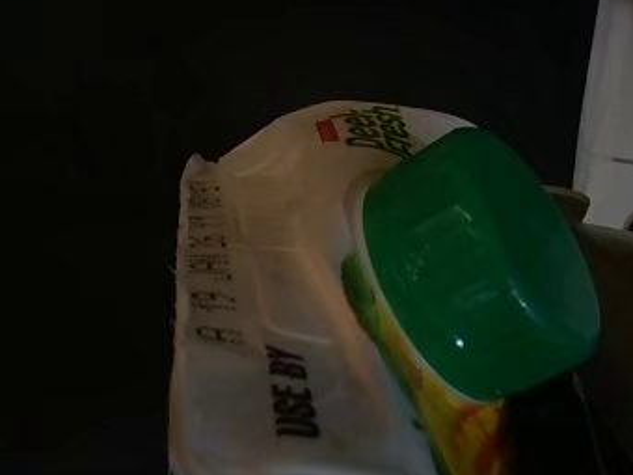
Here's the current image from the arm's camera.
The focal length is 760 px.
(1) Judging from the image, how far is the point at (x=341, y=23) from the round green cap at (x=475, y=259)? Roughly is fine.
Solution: Approx. 41cm
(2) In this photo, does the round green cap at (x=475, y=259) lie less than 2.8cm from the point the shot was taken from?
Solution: No
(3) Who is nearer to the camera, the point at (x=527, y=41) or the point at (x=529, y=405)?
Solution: The point at (x=529, y=405)
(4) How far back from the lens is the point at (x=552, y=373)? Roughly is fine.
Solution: Approx. 7cm
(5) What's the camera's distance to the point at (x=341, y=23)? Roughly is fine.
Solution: Approx. 46cm
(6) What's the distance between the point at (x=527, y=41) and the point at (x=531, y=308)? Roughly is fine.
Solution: Approx. 44cm
